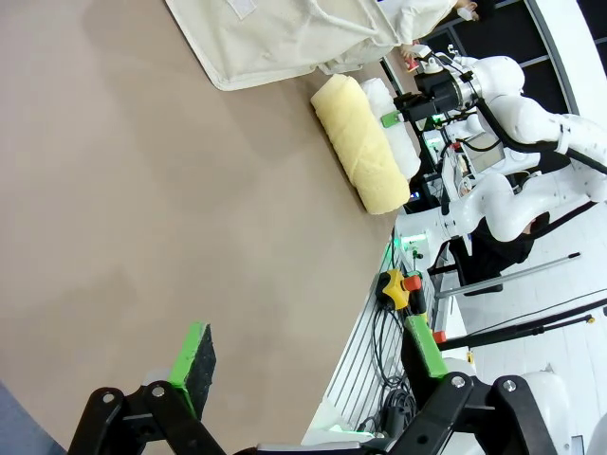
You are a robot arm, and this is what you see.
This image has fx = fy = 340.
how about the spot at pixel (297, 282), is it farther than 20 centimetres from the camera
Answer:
yep
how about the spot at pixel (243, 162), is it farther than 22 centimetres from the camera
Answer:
yep
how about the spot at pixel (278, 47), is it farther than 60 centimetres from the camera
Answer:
nope
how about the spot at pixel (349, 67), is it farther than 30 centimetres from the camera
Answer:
yep
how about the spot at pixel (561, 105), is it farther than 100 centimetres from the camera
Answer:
yep
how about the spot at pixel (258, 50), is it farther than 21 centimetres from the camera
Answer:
yep
